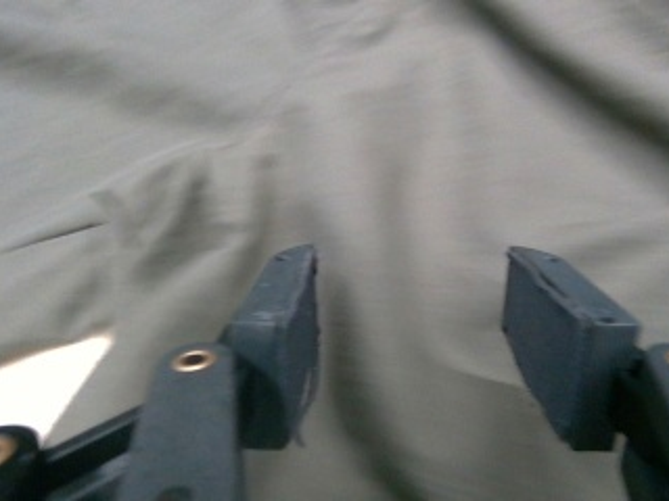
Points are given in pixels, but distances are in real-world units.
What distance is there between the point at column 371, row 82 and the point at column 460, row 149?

~5.3cm

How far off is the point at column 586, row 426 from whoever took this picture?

~7.0cm

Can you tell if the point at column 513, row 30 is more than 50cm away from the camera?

no

